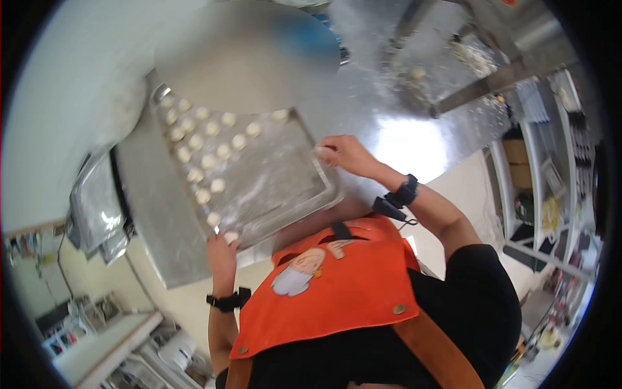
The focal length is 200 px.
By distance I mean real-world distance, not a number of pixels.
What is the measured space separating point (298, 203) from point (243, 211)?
14.8cm

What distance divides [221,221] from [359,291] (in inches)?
16.47

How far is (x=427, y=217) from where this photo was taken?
0.324 metres

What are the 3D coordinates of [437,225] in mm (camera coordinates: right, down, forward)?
(251, 65, 312)

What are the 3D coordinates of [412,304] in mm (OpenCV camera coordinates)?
(110, 115, 157)

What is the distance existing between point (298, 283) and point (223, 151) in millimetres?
377

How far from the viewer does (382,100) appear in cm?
48.3

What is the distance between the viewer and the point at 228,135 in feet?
1.584

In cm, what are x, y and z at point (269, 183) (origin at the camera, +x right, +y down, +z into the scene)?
(-8.7, -1.9, 50.0)

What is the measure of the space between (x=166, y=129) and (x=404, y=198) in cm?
65.2

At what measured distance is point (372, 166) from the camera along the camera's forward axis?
0.342 m

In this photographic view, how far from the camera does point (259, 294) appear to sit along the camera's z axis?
1.005ft

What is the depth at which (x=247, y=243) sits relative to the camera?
1.689 ft

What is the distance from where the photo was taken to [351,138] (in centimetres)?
35.7

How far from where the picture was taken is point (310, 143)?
494mm

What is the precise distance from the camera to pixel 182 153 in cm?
49.5

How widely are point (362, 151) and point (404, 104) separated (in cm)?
28.4
